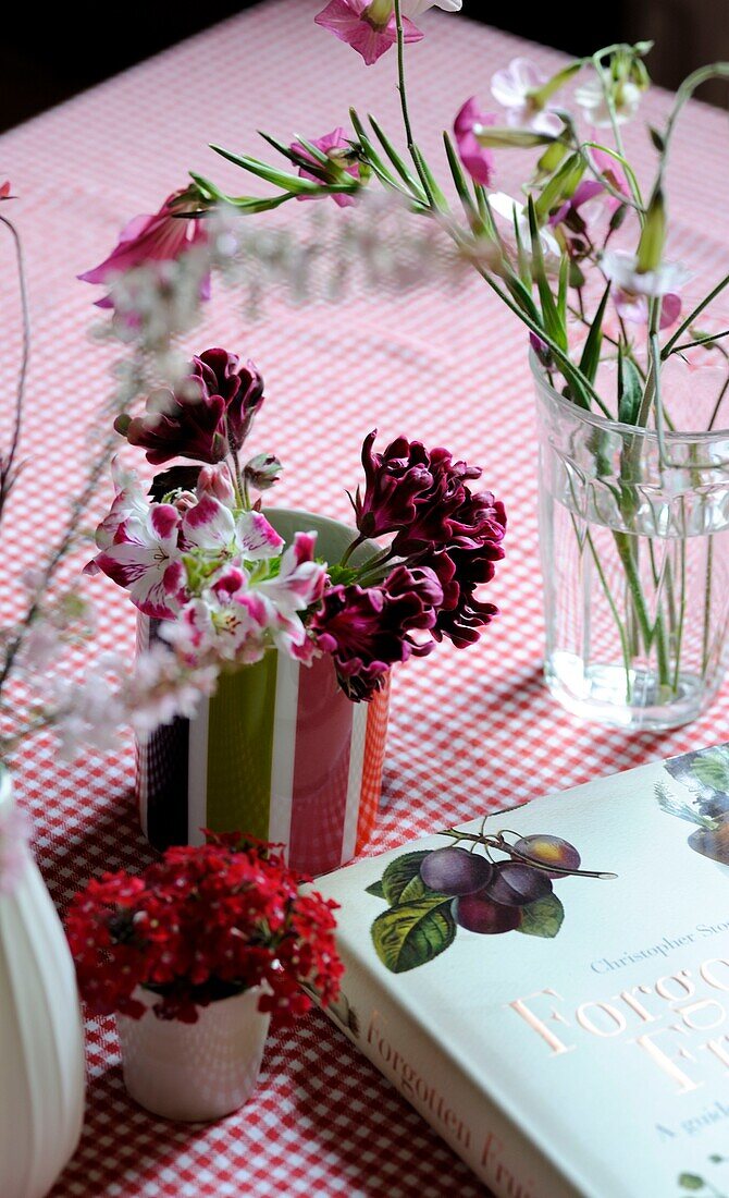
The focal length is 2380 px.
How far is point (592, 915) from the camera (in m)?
0.751
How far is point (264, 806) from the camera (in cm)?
77.7
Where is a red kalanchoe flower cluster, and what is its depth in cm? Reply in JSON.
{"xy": [205, 934], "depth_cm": 67.1}
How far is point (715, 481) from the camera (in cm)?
82.0
